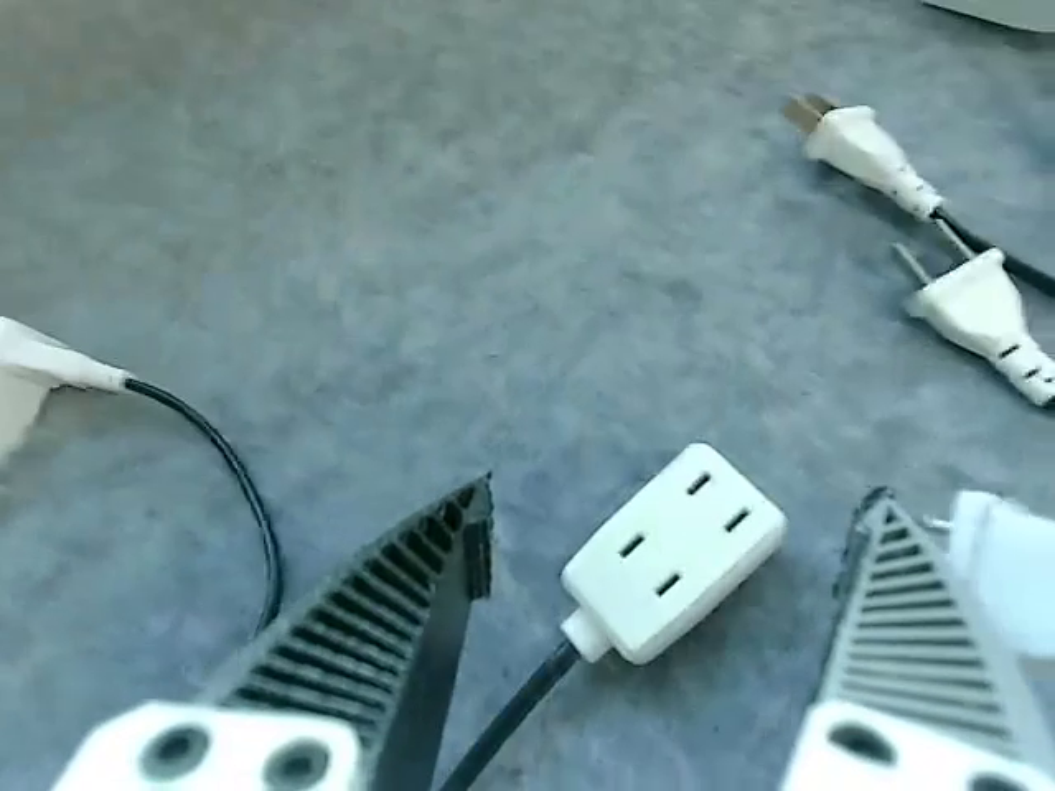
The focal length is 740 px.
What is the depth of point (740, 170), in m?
0.210
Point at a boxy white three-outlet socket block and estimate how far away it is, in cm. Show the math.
Position in the image: (675, 557)
Opposite edges: (625, 503), (718, 603)
Size in pixels = √((718 − 625)² + (603 − 503)²) = 137 px
Physical size ≈ 2.9 cm
Depth = focal length × physical size ÷ size in pixels = 740 × 2.9 ÷ 137 = 15.7 cm
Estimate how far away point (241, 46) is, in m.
0.285
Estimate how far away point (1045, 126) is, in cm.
19.0
